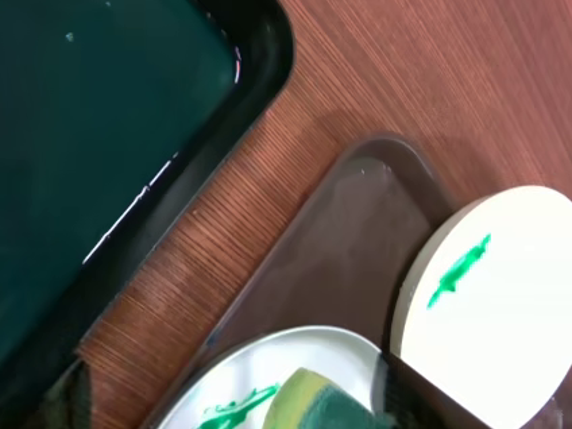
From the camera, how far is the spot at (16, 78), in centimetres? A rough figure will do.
It's 16 centimetres away.

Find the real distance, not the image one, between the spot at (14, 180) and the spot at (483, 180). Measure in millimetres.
approx 311 millimetres

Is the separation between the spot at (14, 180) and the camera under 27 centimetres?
yes

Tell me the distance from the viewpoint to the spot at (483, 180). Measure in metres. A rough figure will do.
Estimated at 0.34 metres.

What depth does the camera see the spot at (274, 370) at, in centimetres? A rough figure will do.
Around 24 centimetres.

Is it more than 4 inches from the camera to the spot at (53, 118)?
yes

